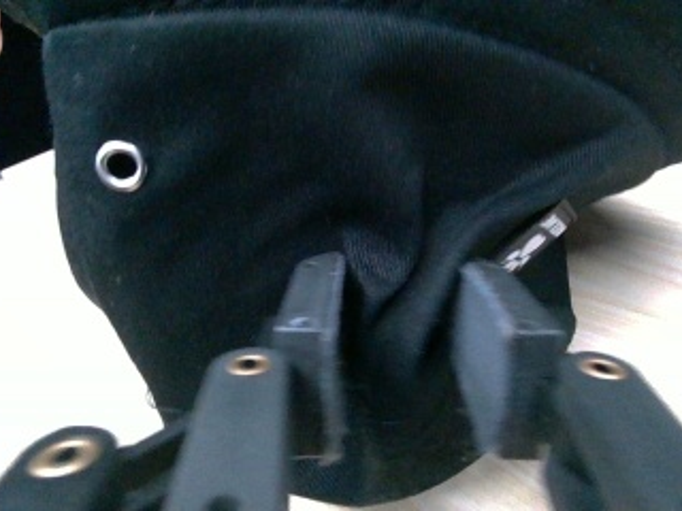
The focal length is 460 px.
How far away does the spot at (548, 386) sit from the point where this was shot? Depth: 2.6 in.
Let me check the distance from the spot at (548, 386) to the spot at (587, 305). ~5.8 in
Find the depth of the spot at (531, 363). Approximately 2.7 in.
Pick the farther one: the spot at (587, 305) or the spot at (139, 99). The spot at (587, 305), it's more distant.
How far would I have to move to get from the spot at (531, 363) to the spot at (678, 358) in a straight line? The distance is about 5.4 in.
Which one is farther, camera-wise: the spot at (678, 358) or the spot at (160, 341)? Looks like the spot at (678, 358).
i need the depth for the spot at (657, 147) It's roughly 4.0 in from the lens.
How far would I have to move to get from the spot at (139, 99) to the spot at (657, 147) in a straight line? About 4.4 in, straight-line.
